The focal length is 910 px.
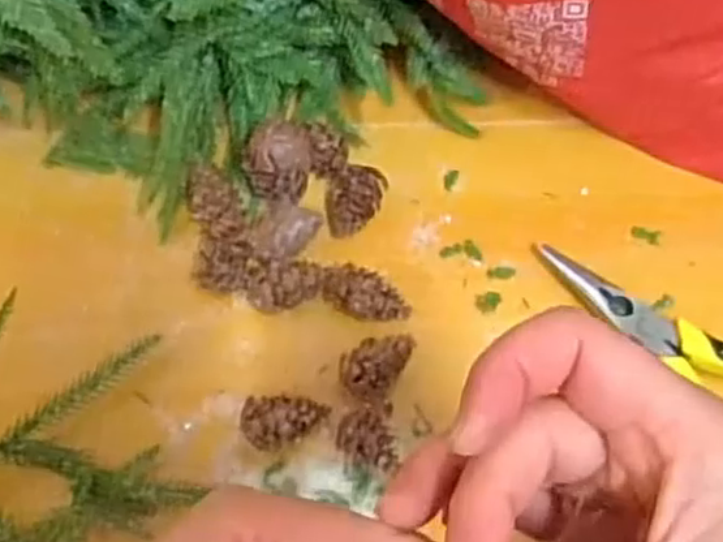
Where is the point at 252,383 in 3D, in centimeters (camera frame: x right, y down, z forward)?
(-4.8, 4.9, 39.9)

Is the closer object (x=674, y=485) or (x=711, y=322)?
(x=674, y=485)

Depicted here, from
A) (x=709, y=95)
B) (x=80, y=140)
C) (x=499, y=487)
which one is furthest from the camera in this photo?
(x=80, y=140)

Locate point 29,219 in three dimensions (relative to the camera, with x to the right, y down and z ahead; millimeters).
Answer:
(-154, -24, 424)

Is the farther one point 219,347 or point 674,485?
point 219,347

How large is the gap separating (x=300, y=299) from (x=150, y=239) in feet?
0.261

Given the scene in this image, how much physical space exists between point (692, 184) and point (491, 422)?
300 mm

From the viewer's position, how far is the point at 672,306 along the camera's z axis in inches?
16.67

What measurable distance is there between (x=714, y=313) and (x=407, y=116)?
0.575 feet

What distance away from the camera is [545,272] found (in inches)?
16.64

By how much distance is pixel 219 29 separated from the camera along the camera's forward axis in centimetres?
39.9

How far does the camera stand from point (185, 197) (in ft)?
1.395

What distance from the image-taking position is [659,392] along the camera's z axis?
7.95 inches

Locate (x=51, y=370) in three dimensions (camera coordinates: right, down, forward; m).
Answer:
(-0.133, 0.043, 0.393)

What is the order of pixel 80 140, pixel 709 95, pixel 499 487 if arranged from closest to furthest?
pixel 499 487, pixel 709 95, pixel 80 140

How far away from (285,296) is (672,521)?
229 millimetres

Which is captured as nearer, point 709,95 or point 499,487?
point 499,487

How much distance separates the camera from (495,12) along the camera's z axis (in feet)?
1.219

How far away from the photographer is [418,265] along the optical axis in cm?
42.6

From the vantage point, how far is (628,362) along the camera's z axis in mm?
204

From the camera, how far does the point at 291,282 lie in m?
0.399

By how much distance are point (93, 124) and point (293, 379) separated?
15.6 cm

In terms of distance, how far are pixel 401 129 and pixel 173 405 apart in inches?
6.79
